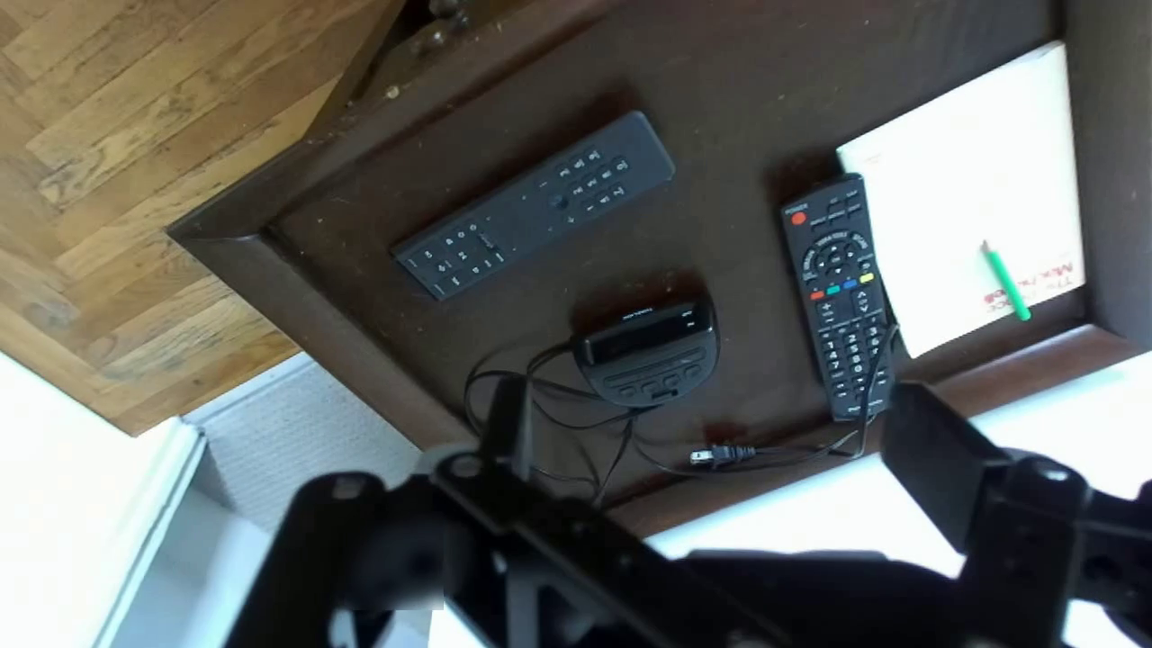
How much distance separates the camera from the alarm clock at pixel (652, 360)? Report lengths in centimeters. Around 43.1 cm.
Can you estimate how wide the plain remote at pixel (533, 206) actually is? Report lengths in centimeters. Around 4.2 cm.
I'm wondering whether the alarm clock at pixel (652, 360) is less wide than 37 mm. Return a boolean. False
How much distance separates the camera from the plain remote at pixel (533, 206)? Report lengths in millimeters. Around 377 mm.
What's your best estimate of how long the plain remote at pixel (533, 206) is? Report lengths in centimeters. Around 17.1 cm.
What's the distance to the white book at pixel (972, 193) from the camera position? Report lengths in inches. Around 16.1 in.
